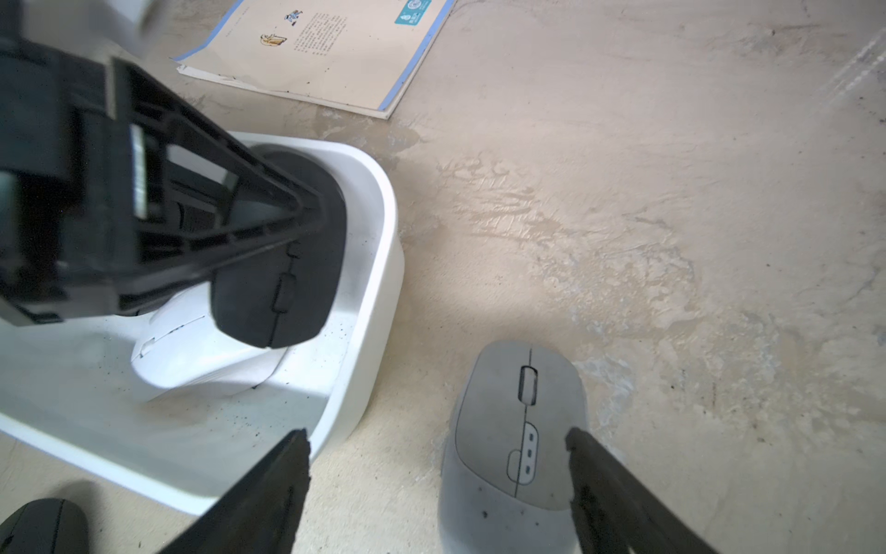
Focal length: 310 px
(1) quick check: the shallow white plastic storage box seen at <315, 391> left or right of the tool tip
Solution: left
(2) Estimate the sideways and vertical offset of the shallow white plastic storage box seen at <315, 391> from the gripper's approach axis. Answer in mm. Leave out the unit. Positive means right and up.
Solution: (-77, -58)
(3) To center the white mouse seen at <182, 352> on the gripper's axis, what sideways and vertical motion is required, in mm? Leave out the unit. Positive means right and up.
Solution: (-150, -32)
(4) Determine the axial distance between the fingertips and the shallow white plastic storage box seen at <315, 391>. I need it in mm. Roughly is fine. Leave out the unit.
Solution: 79
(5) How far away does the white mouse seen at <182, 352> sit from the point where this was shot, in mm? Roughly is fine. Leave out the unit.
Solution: 182
